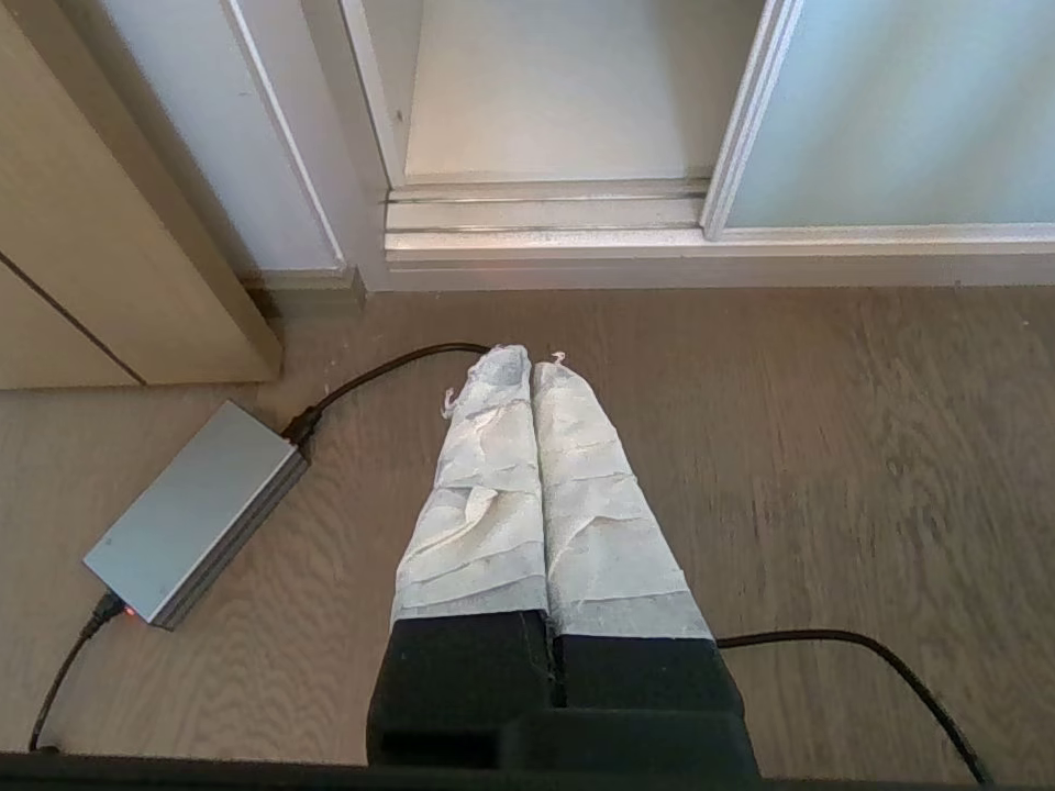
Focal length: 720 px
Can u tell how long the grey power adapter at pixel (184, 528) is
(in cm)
20.6 cm
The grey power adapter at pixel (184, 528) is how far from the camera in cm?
68.4 cm
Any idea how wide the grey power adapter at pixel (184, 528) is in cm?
10.7 cm
